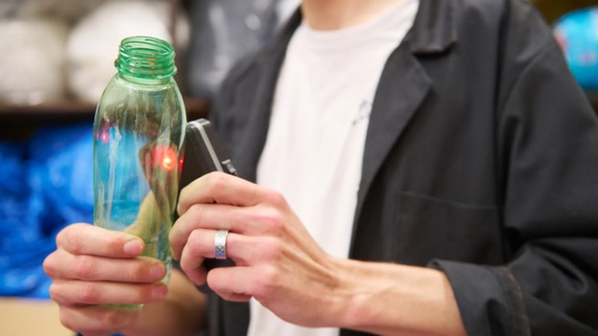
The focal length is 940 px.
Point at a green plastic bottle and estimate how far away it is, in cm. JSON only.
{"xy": [140, 146], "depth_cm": 61.4}
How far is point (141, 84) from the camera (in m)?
0.599
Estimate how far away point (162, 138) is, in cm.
61.8
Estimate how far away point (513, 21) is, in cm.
78.8
